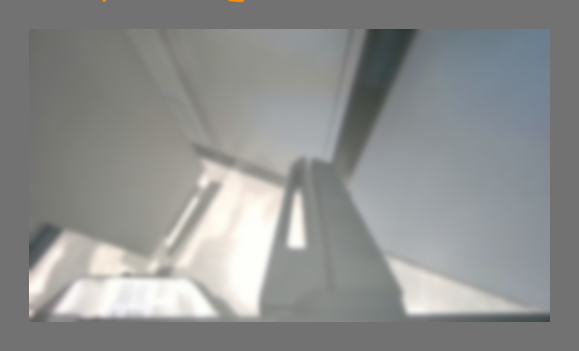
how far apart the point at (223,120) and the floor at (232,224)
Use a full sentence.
The distance of the point at (223,120) from the floor at (232,224) is about 33.3 centimeters.

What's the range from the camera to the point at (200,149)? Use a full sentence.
The depth of the point at (200,149) is 93.4 centimeters.

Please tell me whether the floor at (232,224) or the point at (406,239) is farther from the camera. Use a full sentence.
When the floor at (232,224) and the point at (406,239) are compared by camera distance, the farther is the floor at (232,224).

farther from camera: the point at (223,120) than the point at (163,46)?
Yes.

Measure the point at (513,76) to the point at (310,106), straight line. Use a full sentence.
The estimated distance from the point at (310,106) to the point at (513,76) is 29.8 centimeters.

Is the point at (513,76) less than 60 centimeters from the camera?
Yes.

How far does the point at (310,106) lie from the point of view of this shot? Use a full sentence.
The range from the camera to the point at (310,106) is 47.9 centimeters.

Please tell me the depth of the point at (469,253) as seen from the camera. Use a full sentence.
The point at (469,253) appears at a camera distance of 57.5 centimeters.

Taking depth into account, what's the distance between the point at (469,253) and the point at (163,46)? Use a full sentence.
Measured in 3D, the distance from the point at (469,253) to the point at (163,46) is 76.4 centimeters.

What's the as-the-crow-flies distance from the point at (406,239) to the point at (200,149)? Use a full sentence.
Between the point at (406,239) and the point at (200,149), the distance is 71.7 centimeters.

